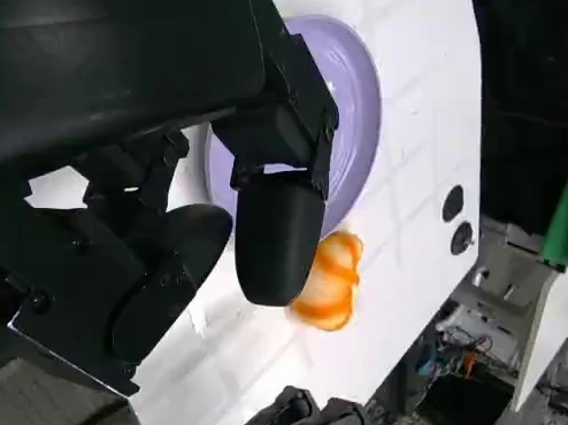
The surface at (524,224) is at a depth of 38.3 in.
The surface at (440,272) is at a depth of 28.4 in.
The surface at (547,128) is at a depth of 32.8 in.
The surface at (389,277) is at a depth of 23.8 in.
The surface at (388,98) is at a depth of 18.8 in.
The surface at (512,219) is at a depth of 38.8 in.
